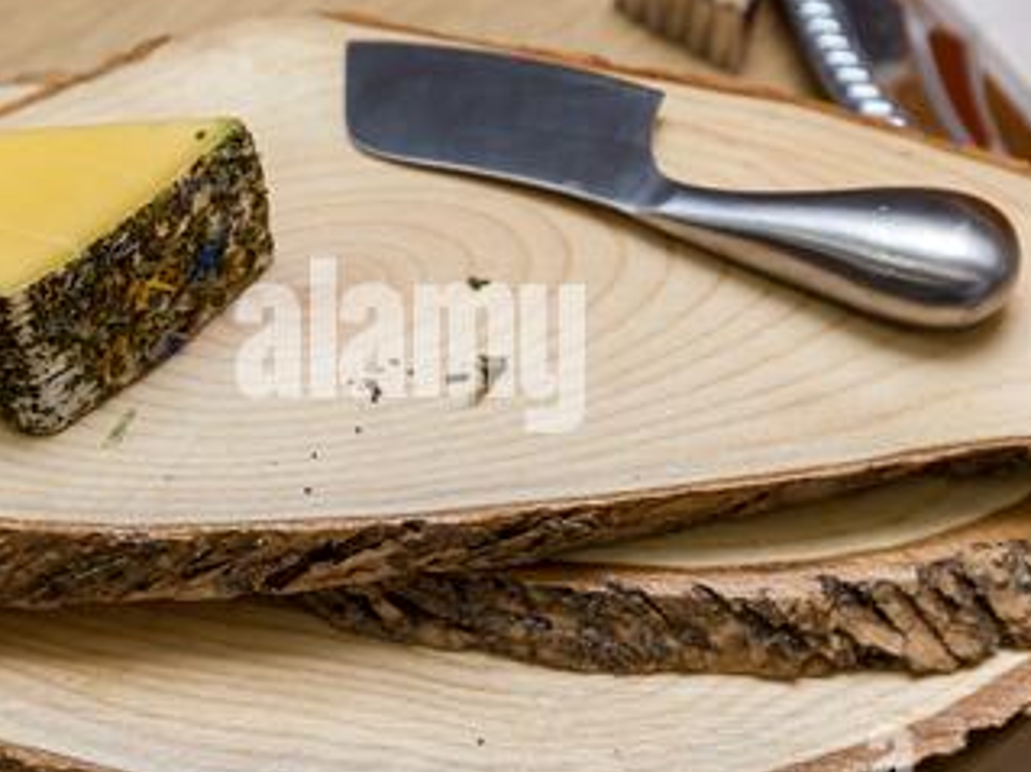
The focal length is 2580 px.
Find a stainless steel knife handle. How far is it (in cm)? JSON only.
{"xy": [861, 247], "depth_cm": 47.8}
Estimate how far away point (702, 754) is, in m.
0.47
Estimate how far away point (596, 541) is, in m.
0.47
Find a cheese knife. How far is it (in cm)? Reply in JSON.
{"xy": [625, 179], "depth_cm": 50.7}
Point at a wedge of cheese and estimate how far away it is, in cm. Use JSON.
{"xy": [50, 256], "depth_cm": 45.8}
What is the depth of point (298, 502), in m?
0.46
